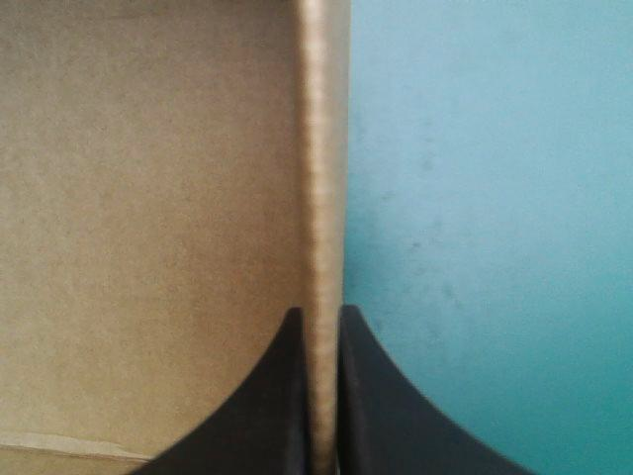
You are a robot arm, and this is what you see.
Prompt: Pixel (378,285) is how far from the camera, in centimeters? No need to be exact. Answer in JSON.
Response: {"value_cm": 24}

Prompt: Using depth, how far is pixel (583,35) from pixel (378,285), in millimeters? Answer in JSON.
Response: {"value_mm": 156}

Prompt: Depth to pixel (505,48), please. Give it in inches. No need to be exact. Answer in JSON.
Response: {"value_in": 9}

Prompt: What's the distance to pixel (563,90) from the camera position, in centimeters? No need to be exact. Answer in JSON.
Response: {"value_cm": 24}

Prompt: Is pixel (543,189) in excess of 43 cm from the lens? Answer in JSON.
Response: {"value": false}

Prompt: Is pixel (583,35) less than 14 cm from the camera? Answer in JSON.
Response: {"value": false}

